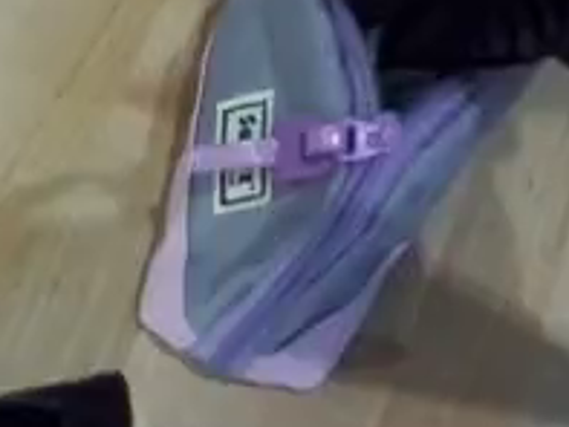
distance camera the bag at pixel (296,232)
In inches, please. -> 12.2
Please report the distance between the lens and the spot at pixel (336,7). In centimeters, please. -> 32.4
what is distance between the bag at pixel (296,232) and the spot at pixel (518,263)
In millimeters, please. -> 141
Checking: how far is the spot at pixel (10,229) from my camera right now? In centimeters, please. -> 36.5
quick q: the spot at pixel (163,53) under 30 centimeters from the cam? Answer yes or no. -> No
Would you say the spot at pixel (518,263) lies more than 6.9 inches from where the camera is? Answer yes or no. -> Yes
